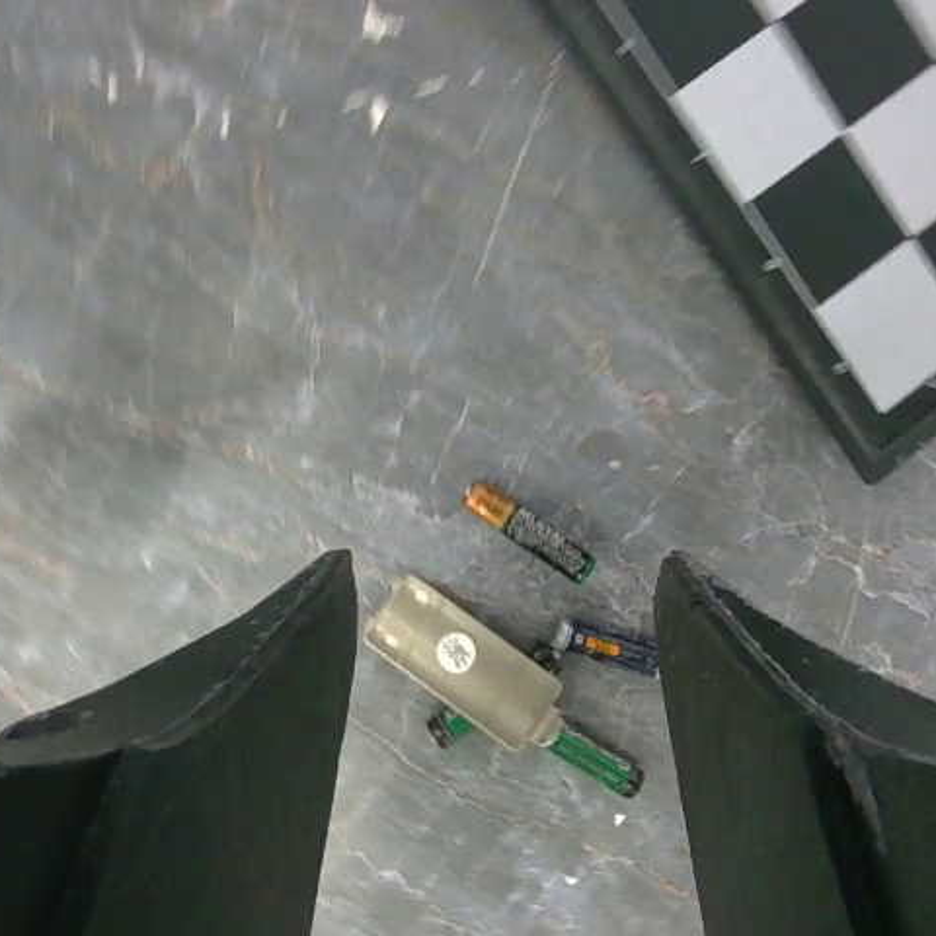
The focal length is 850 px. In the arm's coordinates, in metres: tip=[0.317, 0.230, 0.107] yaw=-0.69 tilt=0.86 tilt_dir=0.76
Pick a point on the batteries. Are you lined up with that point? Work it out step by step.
Batteries: pixel (531, 531)
Going straight down, the gripper lands at: (463, 515)
Offset right in the image ≈ 0.020 m
Offset up in the image ≈ -0.004 m
Image right, in the arm's axes = (cos(yaw), sin(yaw)) = (cos(-0.69), sin(-0.69)) = (0.771, -0.637)
Image up, in the arm's axes = (-sin(yaw), cos(yaw)) = (0.637, 0.771)
Move = offset right × image right + offset up × image up = 0.020 × (0.771, -0.637) + (-0.004) × (0.637, 0.771) = (0.013, -0.016) m
Target = tip + move = (0.317, 0.230) + (0.013, -0.016) = (0.330, 0.214) m
Distance to move = √(0.013² + (-0.016)²) = 0.021 m
Lined up (within 0.02 m)? 0.021 ≥ 0.02, so no
